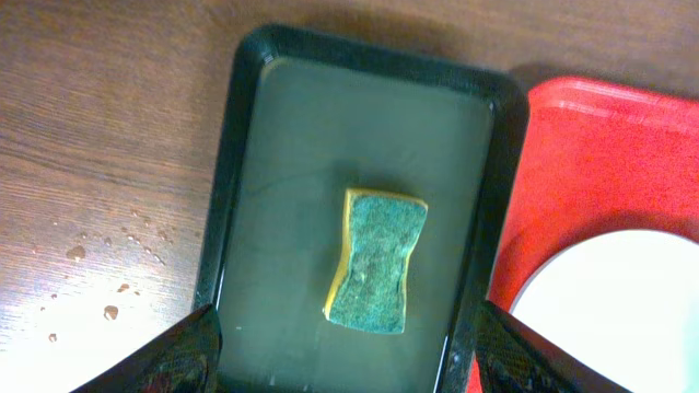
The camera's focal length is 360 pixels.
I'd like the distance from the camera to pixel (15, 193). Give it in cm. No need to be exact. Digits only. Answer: 26
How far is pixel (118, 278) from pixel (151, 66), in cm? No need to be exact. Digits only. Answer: 16
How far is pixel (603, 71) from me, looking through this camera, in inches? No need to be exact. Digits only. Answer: 11
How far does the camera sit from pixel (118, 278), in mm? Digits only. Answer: 264
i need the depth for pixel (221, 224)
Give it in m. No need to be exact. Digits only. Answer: 0.25
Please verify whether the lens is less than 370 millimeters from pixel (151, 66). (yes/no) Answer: Yes
